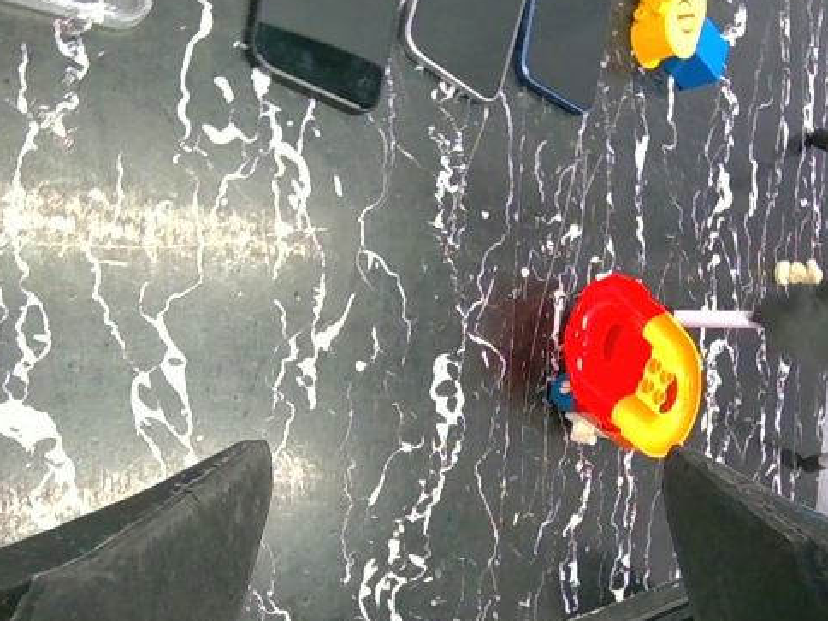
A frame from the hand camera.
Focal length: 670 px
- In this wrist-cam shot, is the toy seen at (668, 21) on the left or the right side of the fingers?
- Right
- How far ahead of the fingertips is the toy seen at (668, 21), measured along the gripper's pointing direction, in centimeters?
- 41.3 centimeters
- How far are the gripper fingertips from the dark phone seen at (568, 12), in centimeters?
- 39.2 centimeters
